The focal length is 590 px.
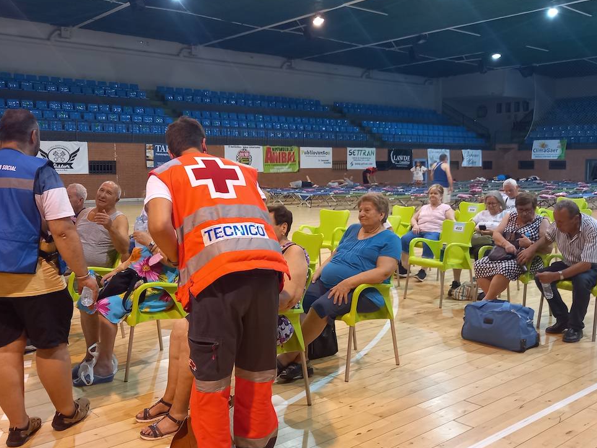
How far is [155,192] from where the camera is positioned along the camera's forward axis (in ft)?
8.09

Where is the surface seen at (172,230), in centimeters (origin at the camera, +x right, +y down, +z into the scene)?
(-53, 3, 247)

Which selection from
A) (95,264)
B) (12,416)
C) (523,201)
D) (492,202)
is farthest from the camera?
(492,202)

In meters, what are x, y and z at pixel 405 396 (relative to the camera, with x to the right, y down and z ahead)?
(0.67, 1.08, 3.75)

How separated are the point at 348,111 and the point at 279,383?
82.2ft

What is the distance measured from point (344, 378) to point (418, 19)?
55.1 feet

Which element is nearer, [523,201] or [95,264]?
[95,264]

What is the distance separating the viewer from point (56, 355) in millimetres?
3073

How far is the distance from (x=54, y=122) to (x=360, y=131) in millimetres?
13522

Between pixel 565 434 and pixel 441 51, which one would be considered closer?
pixel 565 434

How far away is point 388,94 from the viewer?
1231 inches

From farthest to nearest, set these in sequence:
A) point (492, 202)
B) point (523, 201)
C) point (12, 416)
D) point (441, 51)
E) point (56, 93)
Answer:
point (441, 51) → point (56, 93) → point (492, 202) → point (523, 201) → point (12, 416)

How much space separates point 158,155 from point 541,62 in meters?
18.1

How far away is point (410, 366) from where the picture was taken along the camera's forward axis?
14.1ft

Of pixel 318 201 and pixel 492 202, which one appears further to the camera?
pixel 318 201

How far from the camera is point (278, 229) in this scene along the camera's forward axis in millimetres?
3644

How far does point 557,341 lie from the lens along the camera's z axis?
195 inches

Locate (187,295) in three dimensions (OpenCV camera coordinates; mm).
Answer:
(-459, 295, 2455)

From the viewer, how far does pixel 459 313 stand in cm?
586

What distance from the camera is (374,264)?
411 cm

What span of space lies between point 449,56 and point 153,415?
81.3ft

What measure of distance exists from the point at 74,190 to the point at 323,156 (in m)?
20.3

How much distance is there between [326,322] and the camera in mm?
3993
